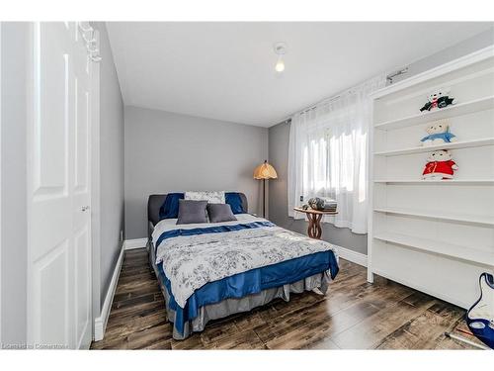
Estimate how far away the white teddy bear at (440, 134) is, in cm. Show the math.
Edge pixels: (420, 140), (455, 137)
Actual size ≈ 34.6 cm
Size in pixels = √((455 − 420)² + (140 − 137)²) = 35 px
Focal length ≈ 210 px
Depth = focal length × actual size ÷ size in pixels = 210 × 34.6 ÷ 35 = 207.6 cm
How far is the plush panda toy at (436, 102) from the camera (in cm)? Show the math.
Edge pixels: (419, 108), (454, 100)
Actual size ≈ 34.5 cm
Size in pixels = √((454 − 419)² + (108 − 100)²) = 36 px
Depth = focal length × actual size ÷ size in pixels = 210 × 34.5 ÷ 36 = 201.2 cm
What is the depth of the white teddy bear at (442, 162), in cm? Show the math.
Edge pixels: (422, 168), (457, 168)
Actual size ≈ 33.7 cm
Size in pixels = 457 − 422 = 35 px
Depth = focal length × actual size ÷ size in pixels = 210 × 33.7 ÷ 35 = 202.2 cm
